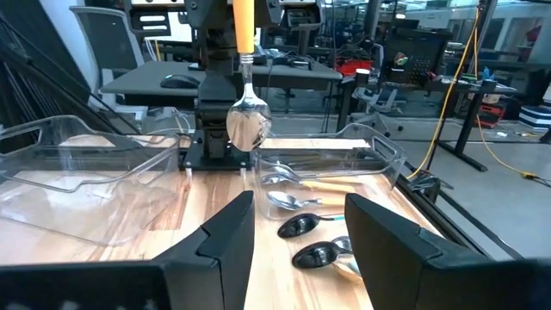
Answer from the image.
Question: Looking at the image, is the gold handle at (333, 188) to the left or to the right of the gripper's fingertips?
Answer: right

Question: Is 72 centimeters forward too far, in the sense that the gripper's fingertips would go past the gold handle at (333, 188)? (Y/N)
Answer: Y.

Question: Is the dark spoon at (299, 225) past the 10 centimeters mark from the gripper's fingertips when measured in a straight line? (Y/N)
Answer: Y.

